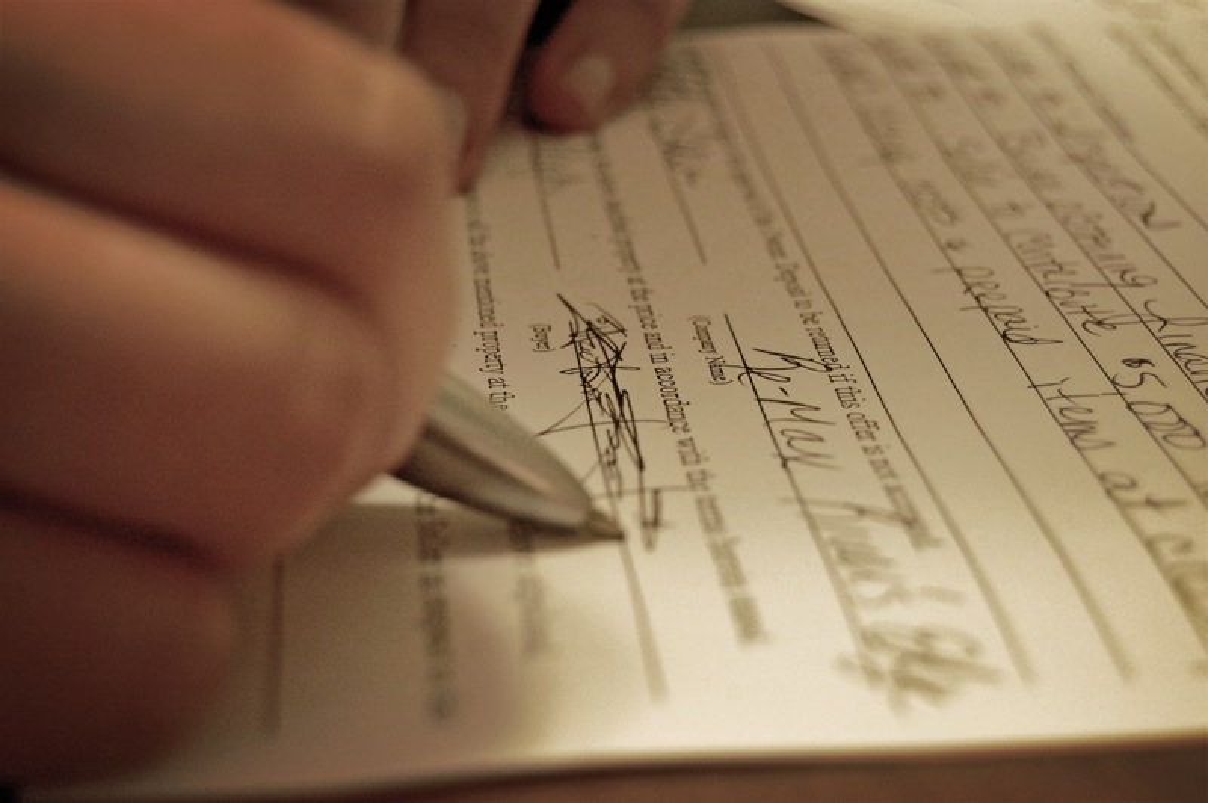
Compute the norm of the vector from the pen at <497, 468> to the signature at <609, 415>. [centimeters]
Around 3.0 cm, point to point.
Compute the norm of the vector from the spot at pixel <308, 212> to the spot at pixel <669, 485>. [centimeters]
Around 6.9 cm, point to point.
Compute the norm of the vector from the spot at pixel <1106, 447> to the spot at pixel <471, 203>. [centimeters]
Around 10.5 cm, point to point.
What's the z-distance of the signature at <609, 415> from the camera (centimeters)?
It's roughly 23.3 cm from the lens.
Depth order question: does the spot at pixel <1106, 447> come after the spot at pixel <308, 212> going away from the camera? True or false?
True
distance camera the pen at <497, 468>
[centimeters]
Approximately 20.6 cm.
